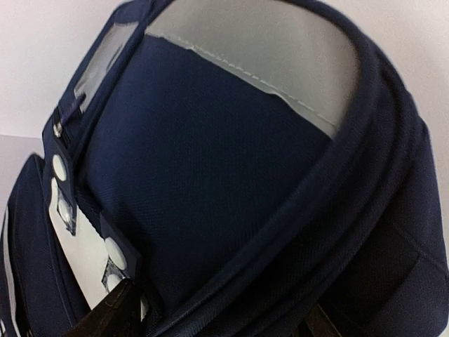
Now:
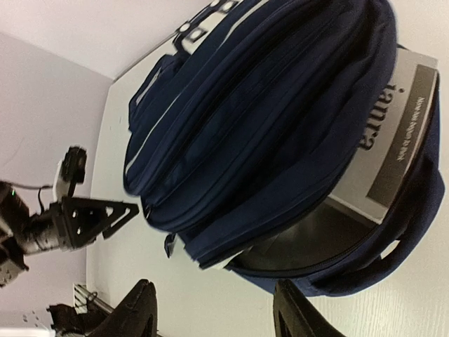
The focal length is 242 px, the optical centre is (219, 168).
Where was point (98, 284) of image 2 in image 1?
out of view
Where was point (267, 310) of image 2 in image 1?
out of view
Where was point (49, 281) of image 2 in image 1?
out of view
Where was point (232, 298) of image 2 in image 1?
out of view
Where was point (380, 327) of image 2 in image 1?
out of view
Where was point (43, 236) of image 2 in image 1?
out of view
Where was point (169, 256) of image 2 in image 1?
out of view
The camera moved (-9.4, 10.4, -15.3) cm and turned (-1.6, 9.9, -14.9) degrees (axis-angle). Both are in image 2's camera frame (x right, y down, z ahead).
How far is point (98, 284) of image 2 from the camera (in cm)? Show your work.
Same point in image 1: out of view, so can't triangulate
Estimated depth: about 56.7 cm
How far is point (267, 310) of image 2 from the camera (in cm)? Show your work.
Same point in image 1: out of view, so can't triangulate
Estimated depth: about 27.3 cm
